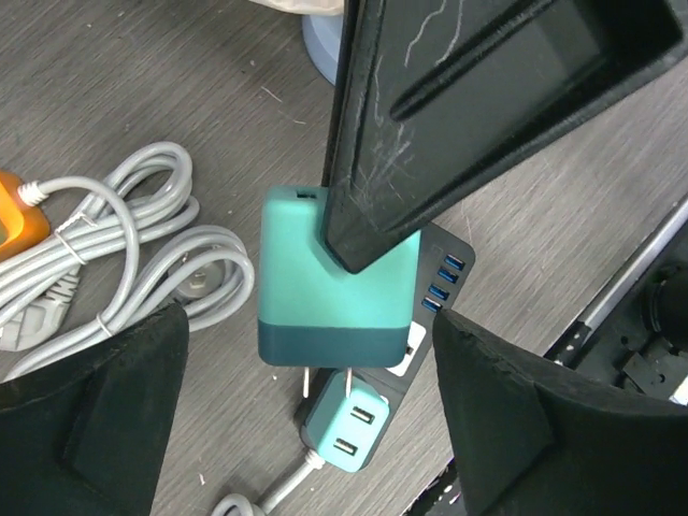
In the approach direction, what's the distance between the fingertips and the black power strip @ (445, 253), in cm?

11.0

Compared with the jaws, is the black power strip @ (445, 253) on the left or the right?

right

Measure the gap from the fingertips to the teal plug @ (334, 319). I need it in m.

0.034

